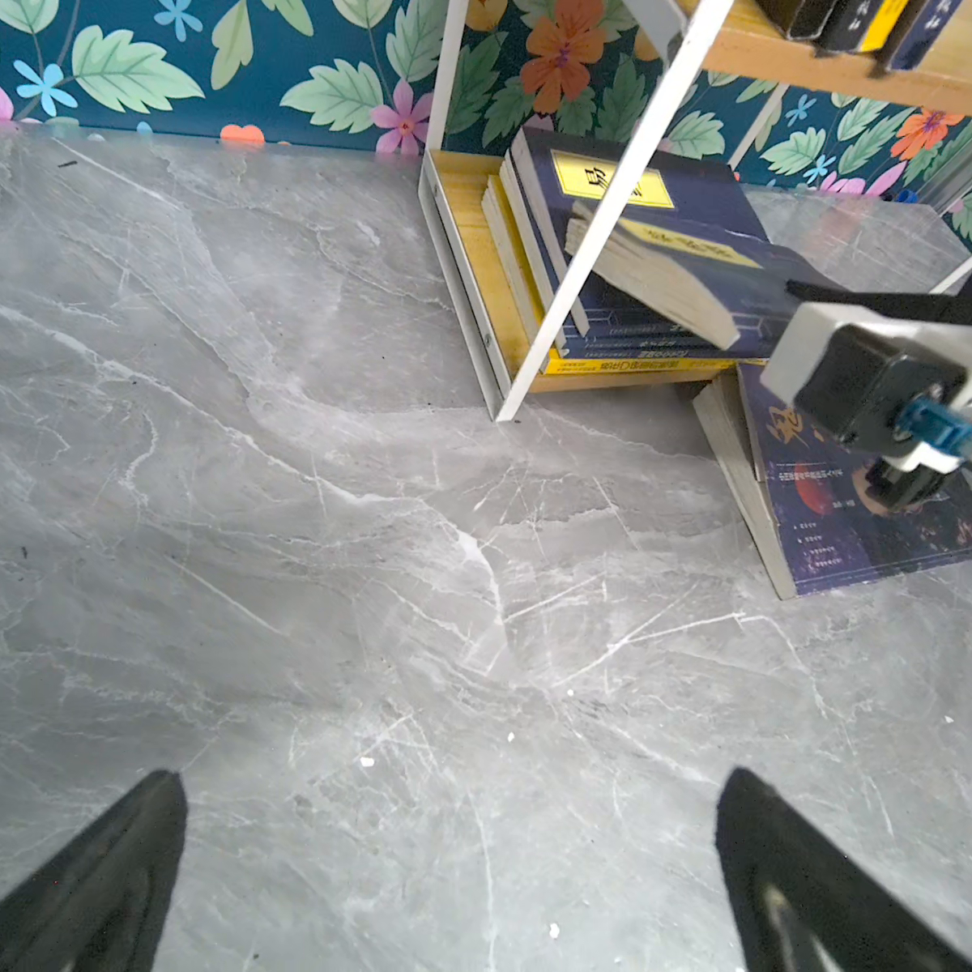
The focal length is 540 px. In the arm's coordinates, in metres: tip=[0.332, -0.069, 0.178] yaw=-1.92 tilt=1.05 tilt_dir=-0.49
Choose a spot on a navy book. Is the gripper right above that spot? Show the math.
Navy book: pixel (559, 170)
Spot straight below the gripper: (355, 841)
Offset right in the image ≈ 0.081 m
Offset up in the image ≈ 0.313 m
Image right, in the arm's axes = (cos(yaw), sin(yaw)) = (cos(-1.92), sin(-1.92)) = (-0.342, -0.940)
Image up, in the arm's axes = (-sin(yaw), cos(yaw)) = (0.940, -0.342)
Move = offset right · image right + offset up · image up = 0.081 · (-0.342, -0.940) + 0.313 · (0.940, -0.342) = (0.267, -0.183) m
New position = tip + move = (0.332, -0.069) + (0.267, -0.183) = (0.599, -0.252) m
Distance to move = √(0.267² + (-0.183)²) = 0.324 m
Lined up (within 0.02 m)? 0.324 ≥ 0.02, so no
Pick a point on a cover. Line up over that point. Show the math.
Cover: pixel (845, 538)
Spot straight below the gripper: (355, 841)
Offset right in the image ≈ 0.311 m
Offset up in the image ≈ 0.161 m
Image right, in the arm's axes = (cos(yaw), sin(yaw)) = (cos(-1.92), sin(-1.92)) = (-0.342, -0.940)
Image up, in the arm's axes = (-sin(yaw), cos(yaw)) = (0.940, -0.342)
Move = offset right · image right + offset up · image up = 0.311 · (-0.342, -0.940) + 0.161 · (0.940, -0.342) = (0.045, -0.347) m
New position = tip + move = (0.332, -0.069) + (0.045, -0.347) = (0.377, -0.416) m
Distance to move = √(0.045² + (-0.347)²) = 0.350 m
Already lined up (within 0.02 m)? 0.350 ≥ 0.02, so no
